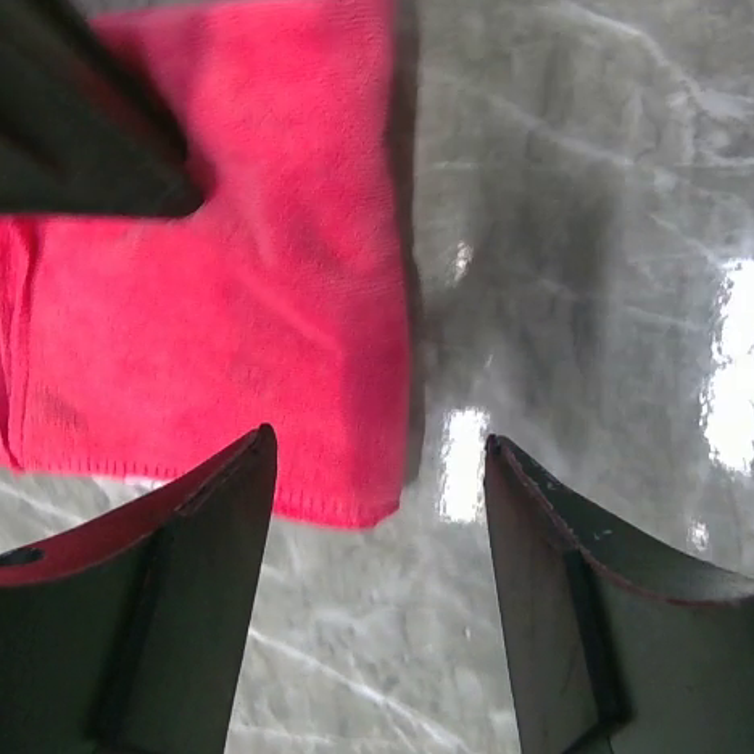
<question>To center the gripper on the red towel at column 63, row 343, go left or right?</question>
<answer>To bring the tool in line with the red towel at column 63, row 343, nudge it left.</answer>
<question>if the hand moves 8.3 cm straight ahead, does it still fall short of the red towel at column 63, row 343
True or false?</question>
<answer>false</answer>
